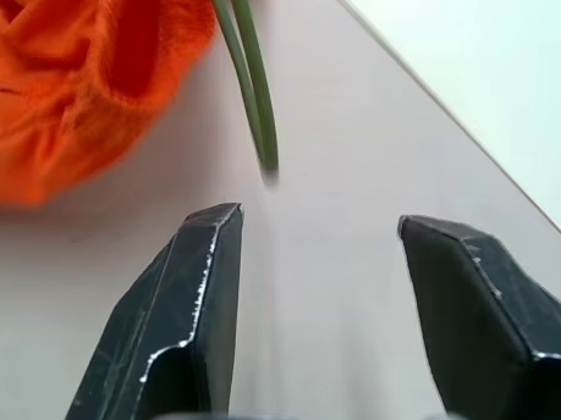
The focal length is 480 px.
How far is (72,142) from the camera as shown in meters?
0.136

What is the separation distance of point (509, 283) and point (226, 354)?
4.1 centimetres

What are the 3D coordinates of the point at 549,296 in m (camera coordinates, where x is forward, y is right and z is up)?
(0.065, 0.036, -0.012)

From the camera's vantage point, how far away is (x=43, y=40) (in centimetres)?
17.0

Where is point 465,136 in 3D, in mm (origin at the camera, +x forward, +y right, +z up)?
(208, 81, 32)

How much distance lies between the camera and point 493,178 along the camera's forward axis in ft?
0.642

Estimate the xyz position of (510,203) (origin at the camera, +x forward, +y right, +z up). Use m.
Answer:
(0.190, 0.092, 0.003)

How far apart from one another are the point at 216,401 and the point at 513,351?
0.039 meters

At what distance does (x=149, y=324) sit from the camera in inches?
2.40

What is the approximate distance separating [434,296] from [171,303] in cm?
4.4

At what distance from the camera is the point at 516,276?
67mm

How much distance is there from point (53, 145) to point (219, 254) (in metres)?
0.096

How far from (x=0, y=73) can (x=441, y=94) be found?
183 millimetres

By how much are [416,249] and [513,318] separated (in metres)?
0.032

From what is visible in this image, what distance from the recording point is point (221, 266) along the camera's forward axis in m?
0.072

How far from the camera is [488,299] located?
64 millimetres

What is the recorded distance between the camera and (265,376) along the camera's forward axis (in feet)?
0.461

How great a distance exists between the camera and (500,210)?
18.7 centimetres
